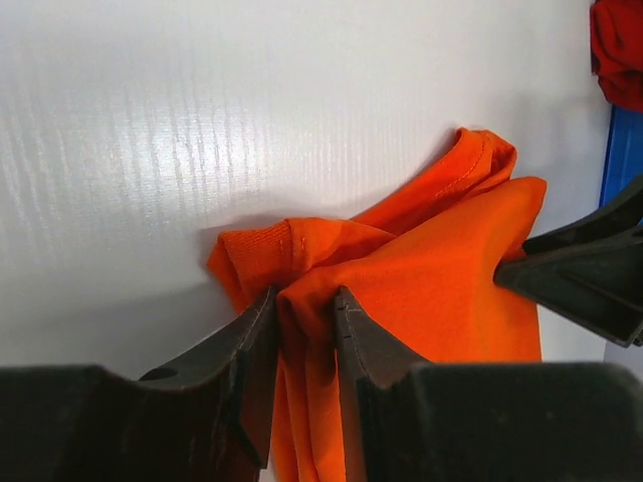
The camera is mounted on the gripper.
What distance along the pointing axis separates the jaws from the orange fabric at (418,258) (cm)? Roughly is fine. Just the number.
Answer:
3
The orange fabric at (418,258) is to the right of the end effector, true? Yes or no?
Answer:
Yes
